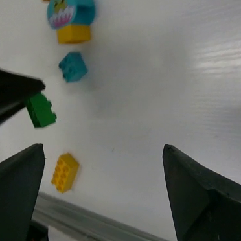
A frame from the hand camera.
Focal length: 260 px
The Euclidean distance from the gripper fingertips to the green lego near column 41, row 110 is 18.0 centimetres.
